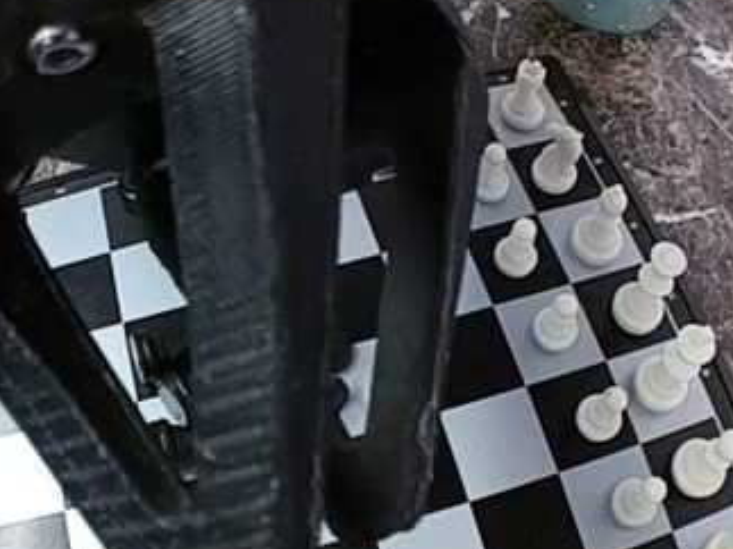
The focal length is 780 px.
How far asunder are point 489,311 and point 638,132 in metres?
0.130

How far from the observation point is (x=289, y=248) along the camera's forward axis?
6.8cm

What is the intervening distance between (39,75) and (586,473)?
21.9 centimetres

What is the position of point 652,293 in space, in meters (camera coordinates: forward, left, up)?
(0.251, -0.096, -0.005)

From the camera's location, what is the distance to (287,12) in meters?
0.064

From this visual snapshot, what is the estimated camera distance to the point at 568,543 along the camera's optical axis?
0.766 feet

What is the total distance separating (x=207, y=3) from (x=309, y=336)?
0.031m

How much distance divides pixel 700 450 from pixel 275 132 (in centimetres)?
22.0

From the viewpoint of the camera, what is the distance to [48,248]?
28.2 centimetres

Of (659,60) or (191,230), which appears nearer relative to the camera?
(191,230)

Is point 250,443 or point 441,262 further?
point 441,262

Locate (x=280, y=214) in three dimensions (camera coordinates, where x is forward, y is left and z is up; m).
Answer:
(0.067, 0.007, 0.005)

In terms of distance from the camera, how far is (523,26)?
0.368 metres

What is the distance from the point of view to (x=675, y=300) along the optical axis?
27.7cm

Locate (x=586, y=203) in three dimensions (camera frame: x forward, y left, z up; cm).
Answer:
(29.6, -8.6, 2.8)

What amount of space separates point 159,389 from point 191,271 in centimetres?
18.8

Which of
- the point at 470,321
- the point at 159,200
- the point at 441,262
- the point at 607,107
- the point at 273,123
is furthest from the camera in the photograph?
the point at 607,107

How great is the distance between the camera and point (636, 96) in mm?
348

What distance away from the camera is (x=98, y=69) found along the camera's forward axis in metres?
0.075

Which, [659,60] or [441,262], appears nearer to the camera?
[441,262]

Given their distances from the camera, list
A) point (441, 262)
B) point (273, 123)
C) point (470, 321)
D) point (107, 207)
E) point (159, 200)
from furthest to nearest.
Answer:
1. point (107, 207)
2. point (470, 321)
3. point (159, 200)
4. point (441, 262)
5. point (273, 123)

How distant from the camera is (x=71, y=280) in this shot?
10.84 inches
